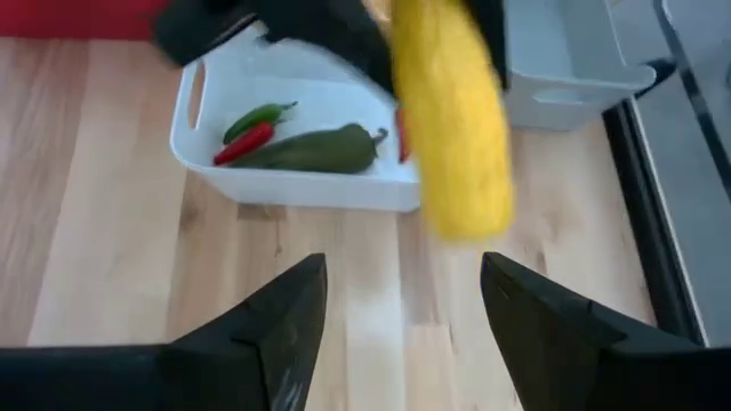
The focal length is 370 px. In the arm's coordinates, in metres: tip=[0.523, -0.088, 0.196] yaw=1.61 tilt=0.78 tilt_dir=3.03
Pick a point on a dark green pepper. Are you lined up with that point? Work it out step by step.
Dark green pepper: pixel (267, 113)
Where the gripper would land, going straight down: (347, 330)
Offset right in the picture ~ -0.075 m
Offset up in the picture ~ 0.172 m
Picture right, in the arm's axes = (cos(yaw), sin(yaw)) = (cos(1.61), sin(1.61)) = (-0.039, 0.999)
Picture up, in the arm's axes = (-sin(yaw), cos(yaw)) = (-0.999, -0.039)
Move = offset right * picture right + offset up * picture up = -0.075 * (-0.039, 0.999) + 0.172 * (-0.999, -0.039) = (-0.169, -0.082) m
Target = tip + move = (0.523, -0.088) + (-0.169, -0.082) = (0.354, -0.170) m
Length of the move = sqrt((-0.169)**2 + (-0.082)**2) = 0.188 m
Lined up (within 0.02 m)? 0.188 >= 0.02, so no
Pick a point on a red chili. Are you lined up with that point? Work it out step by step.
Red chili: pixel (257, 136)
Where the gripper would land, going straight down: (347, 330)
Offset right in the picture ~ -0.081 m
Offset up in the picture ~ 0.148 m
Picture right, in the arm's axes = (cos(yaw), sin(yaw)) = (cos(1.61), sin(1.61)) = (-0.039, 0.999)
Picture up, in the arm's axes = (-sin(yaw), cos(yaw)) = (-0.999, -0.039)
Move = offset right * picture right + offset up * picture up = -0.081 * (-0.039, 0.999) + 0.148 * (-0.999, -0.039) = (-0.145, -0.087) m
Target = tip + move = (0.523, -0.088) + (-0.145, -0.087) = (0.378, -0.175) m
Length of the move = sqrt((-0.145)**2 + (-0.087)**2) = 0.169 m
Lined up (within 0.02 m)? 0.169 >= 0.02, so no
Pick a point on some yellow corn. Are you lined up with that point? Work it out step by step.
Yellow corn: pixel (448, 83)
Where the gripper would land, going straight down: (347, 330)
Offset right in the picture ~ 0.017 m
Offset up in the picture ~ 0.066 m
Picture right, in the arm's axes = (cos(yaw), sin(yaw)) = (cos(1.61), sin(1.61)) = (-0.039, 0.999)
Picture up, in the arm's axes = (-sin(yaw), cos(yaw)) = (-0.999, -0.039)
Move = offset right * picture right + offset up * picture up = 0.017 * (-0.039, 0.999) + 0.066 * (-0.999, -0.039) = (-0.067, 0.014) m
Target = tip + move = (0.523, -0.088) + (-0.067, 0.014) = (0.456, -0.074) m
Length of the move = sqrt((-0.067)**2 + 0.014**2) = 0.068 m
Lined up (within 0.02 m)? 0.068 >= 0.02, so no
